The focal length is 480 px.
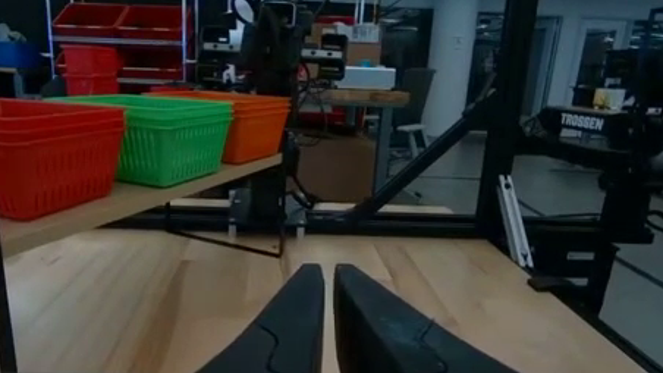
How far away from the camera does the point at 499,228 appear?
0.785 m

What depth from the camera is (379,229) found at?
0.787 metres

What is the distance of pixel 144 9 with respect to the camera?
3.909 meters

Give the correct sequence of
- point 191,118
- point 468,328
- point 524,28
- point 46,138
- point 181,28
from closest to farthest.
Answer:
1. point 46,138
2. point 191,118
3. point 468,328
4. point 524,28
5. point 181,28

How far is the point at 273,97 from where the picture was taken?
23.18 inches

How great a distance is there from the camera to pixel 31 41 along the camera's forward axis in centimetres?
411.4

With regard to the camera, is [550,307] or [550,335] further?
[550,307]

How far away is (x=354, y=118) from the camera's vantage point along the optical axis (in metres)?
2.842

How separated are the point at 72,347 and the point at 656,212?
2.969 feet

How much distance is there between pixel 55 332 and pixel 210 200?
1.382 feet

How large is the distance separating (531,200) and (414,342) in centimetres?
466.4

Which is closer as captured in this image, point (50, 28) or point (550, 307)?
point (550, 307)

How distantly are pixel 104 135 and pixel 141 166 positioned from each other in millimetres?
59

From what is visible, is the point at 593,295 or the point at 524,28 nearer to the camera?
the point at 524,28

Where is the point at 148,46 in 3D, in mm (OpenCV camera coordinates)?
(-1547, -1184, 3936)

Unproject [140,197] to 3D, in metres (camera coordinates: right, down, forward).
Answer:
(-0.163, 0.009, 0.392)

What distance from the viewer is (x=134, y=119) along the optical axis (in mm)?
399

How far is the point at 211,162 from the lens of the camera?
478 mm

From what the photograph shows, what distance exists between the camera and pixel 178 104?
510mm

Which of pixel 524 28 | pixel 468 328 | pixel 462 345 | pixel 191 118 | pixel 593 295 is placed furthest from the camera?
pixel 593 295

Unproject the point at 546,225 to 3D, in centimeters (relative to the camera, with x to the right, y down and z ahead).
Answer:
(36.9, 6.8, 84.9)

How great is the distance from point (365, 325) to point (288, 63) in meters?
0.536

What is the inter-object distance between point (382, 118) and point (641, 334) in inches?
63.78
